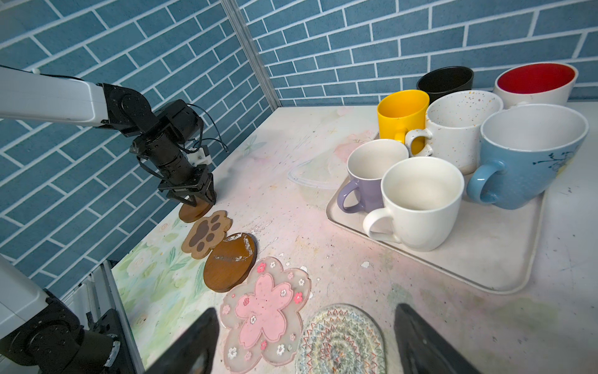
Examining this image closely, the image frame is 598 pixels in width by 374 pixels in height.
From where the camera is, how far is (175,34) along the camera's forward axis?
0.59 metres

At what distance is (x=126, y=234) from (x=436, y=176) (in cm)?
76.9

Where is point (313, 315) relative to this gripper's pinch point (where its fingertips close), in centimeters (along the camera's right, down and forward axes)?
(1.4, 10.5, 19.8)

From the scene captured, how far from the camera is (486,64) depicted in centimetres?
41.5

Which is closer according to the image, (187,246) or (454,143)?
(454,143)

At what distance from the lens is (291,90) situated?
0.79m

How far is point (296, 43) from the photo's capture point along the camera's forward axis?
636 millimetres

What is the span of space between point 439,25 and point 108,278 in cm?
92.0

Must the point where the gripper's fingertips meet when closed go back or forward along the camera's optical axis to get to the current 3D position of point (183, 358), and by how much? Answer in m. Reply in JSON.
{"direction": "back", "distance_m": 0.028}

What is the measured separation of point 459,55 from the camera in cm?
43.2

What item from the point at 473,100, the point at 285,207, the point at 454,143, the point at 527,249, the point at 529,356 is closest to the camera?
the point at 529,356

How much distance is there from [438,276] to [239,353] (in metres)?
0.28

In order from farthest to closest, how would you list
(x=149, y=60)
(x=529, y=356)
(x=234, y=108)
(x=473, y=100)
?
(x=234, y=108)
(x=149, y=60)
(x=473, y=100)
(x=529, y=356)

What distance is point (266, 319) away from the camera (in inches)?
12.19

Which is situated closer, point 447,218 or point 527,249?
point 447,218

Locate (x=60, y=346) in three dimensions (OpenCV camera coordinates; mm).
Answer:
(-325, 187, 278)

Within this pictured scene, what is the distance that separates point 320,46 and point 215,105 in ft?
1.26

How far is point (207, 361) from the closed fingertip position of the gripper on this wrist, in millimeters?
41

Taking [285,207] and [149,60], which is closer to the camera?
[285,207]

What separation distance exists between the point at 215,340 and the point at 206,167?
0.44m

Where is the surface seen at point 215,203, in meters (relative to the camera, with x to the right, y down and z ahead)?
(-0.236, 0.019, 0.562)

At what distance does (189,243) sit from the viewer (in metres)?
0.49

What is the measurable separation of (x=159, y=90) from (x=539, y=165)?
0.79 metres

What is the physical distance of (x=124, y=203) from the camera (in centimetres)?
58.4

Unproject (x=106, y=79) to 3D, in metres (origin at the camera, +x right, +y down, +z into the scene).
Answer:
(-0.478, -0.262, 0.508)

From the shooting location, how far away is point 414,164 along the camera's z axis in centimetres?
26.8

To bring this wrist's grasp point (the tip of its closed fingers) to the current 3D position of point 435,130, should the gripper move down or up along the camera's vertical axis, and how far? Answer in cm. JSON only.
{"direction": "up", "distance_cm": 13.9}
